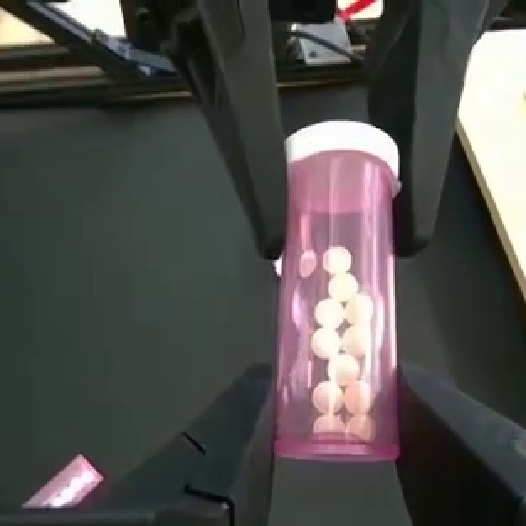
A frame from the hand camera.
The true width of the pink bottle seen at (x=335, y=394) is 2.1 centimetres.
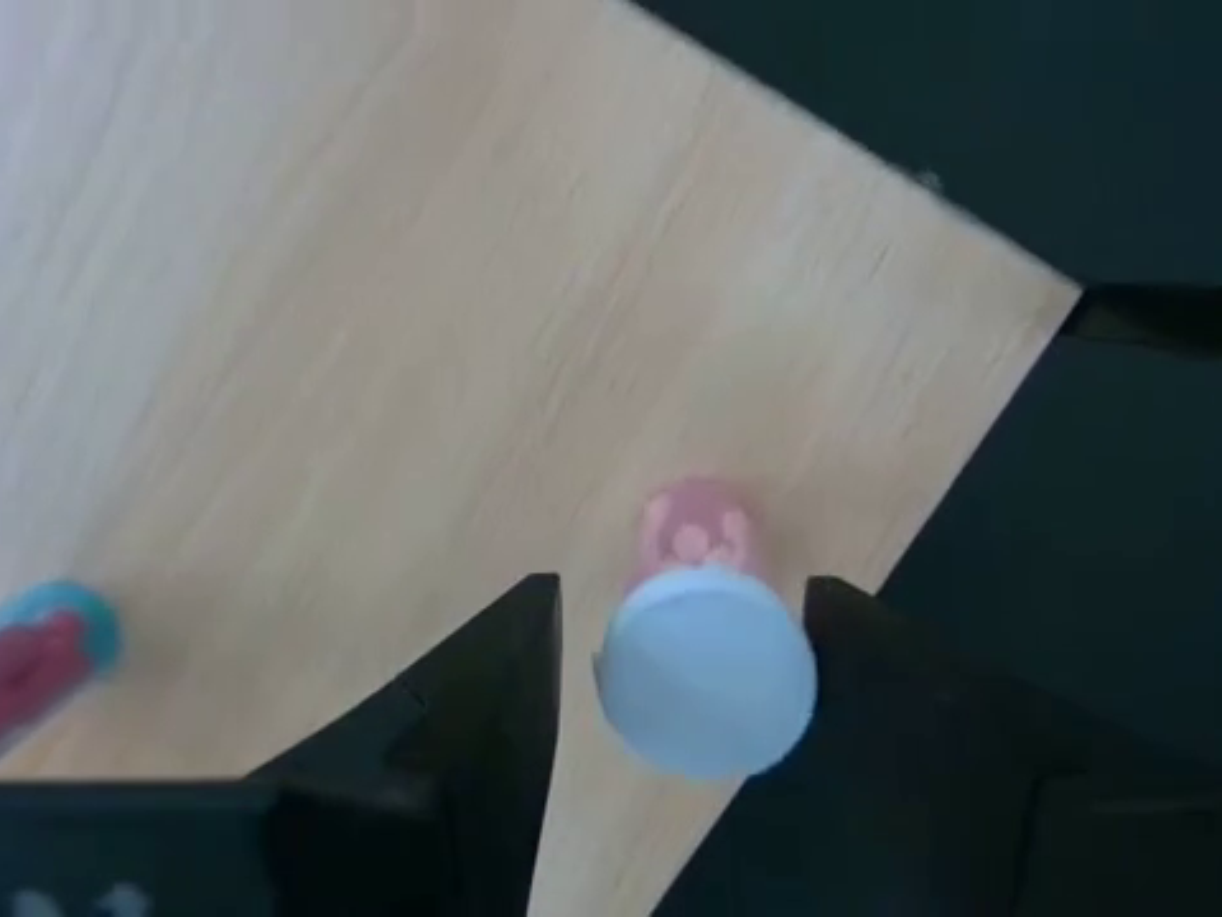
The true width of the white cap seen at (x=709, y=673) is 2.6 centimetres.
